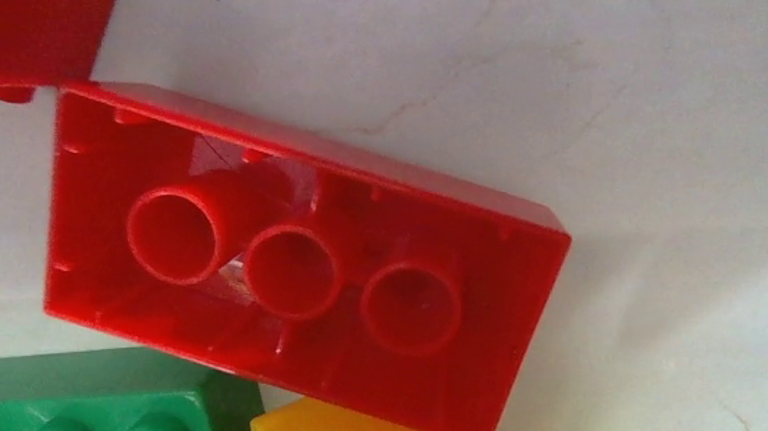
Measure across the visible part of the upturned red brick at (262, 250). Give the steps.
Real size ≈ 6.4 cm
Opposite edges: (52, 185), (532, 333)
Size in the image = √((532 - 52)² + (333 - 185)²) = 502 px
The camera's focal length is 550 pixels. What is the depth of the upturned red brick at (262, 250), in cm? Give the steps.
Depth = focal length · real size / size in the image = 550 · 6.4 / 502 = 7.0 cm
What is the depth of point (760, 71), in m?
0.077
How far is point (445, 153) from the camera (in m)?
0.085
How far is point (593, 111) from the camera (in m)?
0.080
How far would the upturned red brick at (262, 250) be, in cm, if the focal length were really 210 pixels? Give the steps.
Depth = focal length · real size / size in the image = 210 · 6.4 / 502 = 2.7 cm
